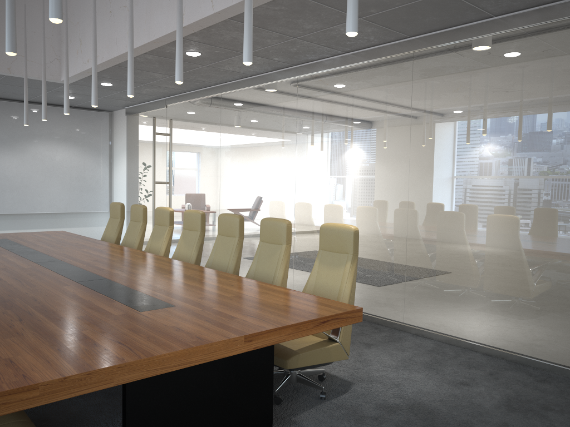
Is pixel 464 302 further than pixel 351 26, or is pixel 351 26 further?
pixel 464 302

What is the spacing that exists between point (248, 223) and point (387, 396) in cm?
461

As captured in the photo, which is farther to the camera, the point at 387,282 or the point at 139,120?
the point at 139,120

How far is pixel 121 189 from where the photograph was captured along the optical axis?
39.9 ft

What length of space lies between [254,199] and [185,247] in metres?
2.15

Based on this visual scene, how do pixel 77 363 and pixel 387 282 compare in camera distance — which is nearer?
pixel 77 363

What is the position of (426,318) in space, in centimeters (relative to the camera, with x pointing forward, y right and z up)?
(576, 165, -122)

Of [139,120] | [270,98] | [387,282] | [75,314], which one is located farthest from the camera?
[139,120]

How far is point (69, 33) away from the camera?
27.2ft

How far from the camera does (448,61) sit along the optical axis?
216 inches

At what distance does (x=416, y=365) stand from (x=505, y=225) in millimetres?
1683

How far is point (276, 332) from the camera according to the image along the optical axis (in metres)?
2.95

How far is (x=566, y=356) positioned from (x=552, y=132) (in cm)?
212

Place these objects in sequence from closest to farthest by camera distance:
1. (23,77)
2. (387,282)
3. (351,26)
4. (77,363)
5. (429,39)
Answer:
1. (77,363)
2. (351,26)
3. (429,39)
4. (387,282)
5. (23,77)

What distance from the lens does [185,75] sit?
26.5ft

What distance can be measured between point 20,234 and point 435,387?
6454 mm

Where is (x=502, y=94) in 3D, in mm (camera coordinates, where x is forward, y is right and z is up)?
(5028, 2220, 1216)

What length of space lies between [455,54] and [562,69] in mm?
1150

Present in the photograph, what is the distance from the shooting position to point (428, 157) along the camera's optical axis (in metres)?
5.69

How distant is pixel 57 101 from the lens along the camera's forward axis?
1104cm

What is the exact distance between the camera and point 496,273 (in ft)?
16.8

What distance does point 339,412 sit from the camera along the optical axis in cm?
381

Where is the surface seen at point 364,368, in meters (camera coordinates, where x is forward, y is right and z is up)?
(4.73, 0.77, -1.49)
